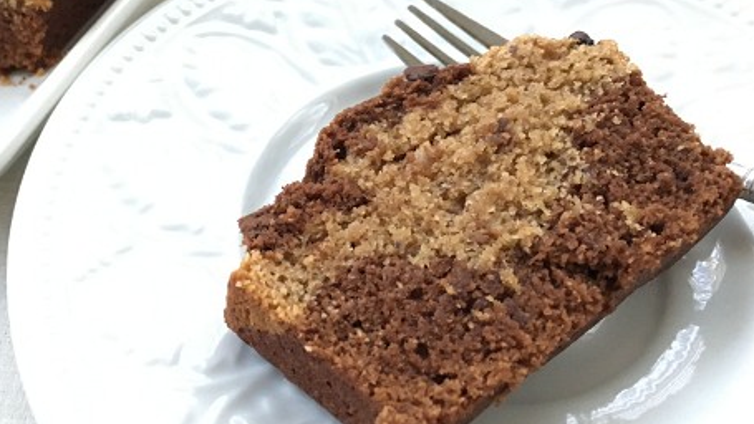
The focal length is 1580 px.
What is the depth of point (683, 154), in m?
0.31
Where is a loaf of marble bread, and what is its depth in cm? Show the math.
Position in the image: (469, 236)
Opposite edges: (265, 355), (668, 111)
Span in the image = sqrt((668 - 265)^2 + (355 - 111)^2) = 471 px
True span ≈ 9.0 cm
Distance from the camera = focal length * true span / span in the image = 1580 * 9.0 / 471 = 30.2 cm
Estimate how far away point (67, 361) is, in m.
0.29
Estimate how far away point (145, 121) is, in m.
0.34
